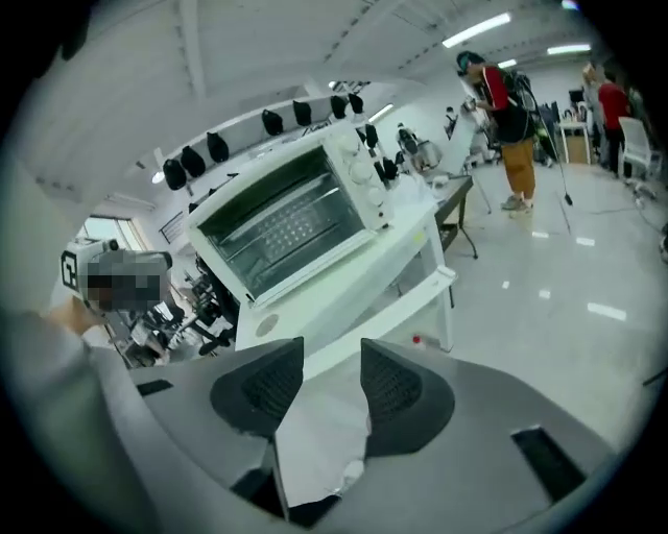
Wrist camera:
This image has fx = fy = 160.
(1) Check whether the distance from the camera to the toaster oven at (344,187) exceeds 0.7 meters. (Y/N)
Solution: N
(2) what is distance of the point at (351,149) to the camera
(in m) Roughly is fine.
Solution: I'd estimate 0.28 meters.
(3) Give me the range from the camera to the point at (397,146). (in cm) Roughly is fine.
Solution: Roughly 434 centimeters from the viewpoint.
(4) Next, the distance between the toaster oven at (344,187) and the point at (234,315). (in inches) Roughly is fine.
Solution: About 56 inches.
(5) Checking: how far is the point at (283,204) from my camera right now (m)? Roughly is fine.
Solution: I'd estimate 0.34 meters.
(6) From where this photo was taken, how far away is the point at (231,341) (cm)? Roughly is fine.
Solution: Estimated at 129 centimeters.
